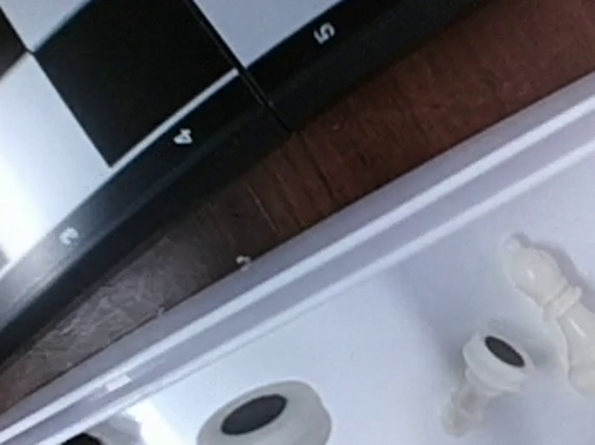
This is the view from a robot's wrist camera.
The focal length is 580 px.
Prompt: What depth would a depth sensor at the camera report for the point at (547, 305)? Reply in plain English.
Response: The image puts the point at (547, 305) at a depth of 4.7 inches.

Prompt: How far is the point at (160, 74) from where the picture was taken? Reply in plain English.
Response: The camera sees the point at (160, 74) at a depth of 4.3 inches.

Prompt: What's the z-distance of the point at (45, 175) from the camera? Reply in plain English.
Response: The point at (45, 175) sits 4.5 inches from the camera.

